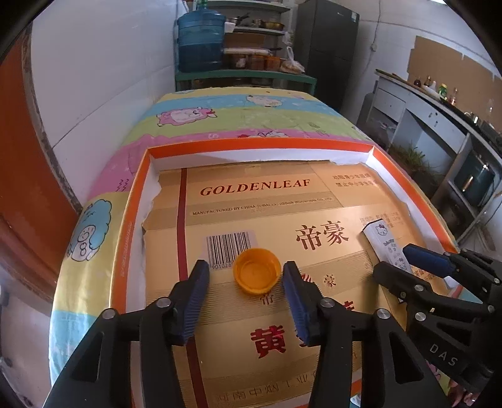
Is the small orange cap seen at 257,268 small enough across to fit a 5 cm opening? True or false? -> True
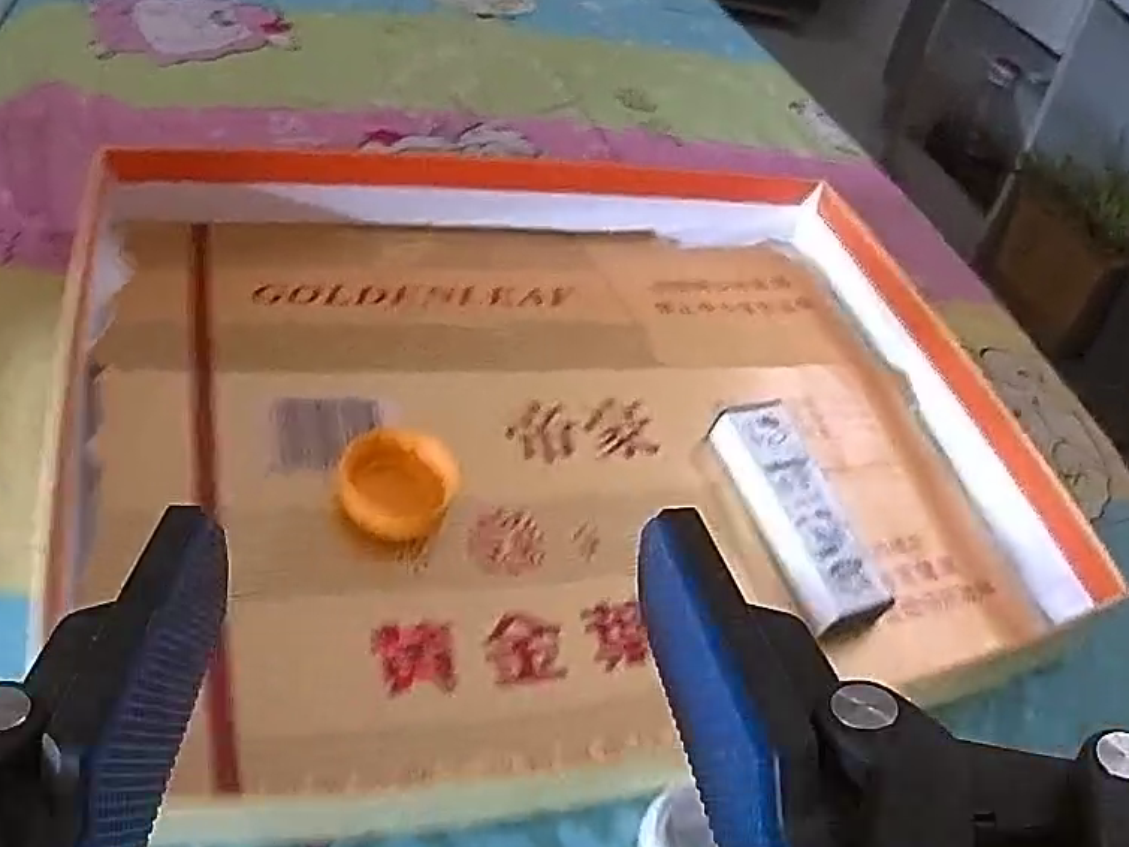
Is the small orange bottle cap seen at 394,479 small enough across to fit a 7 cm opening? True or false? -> True
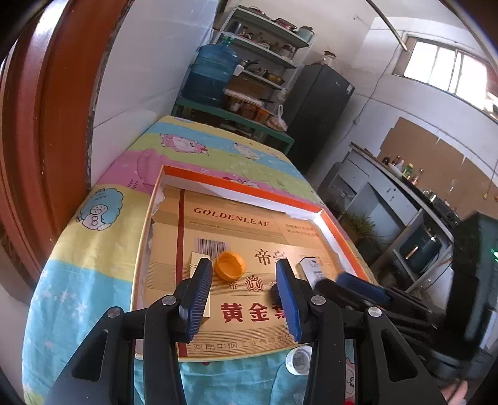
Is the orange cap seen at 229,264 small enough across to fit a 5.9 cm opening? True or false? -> True
